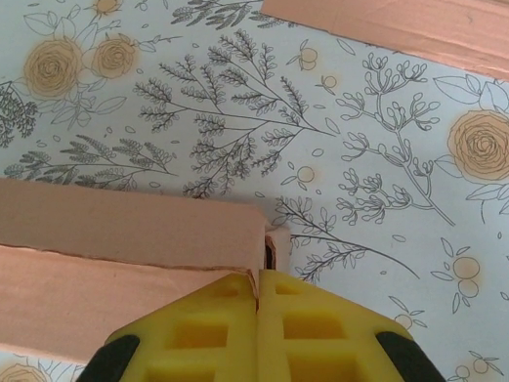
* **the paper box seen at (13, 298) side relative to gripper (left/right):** Left.
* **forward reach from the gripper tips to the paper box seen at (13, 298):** 10 millimeters.
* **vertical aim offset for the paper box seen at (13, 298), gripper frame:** 13 millimeters down.
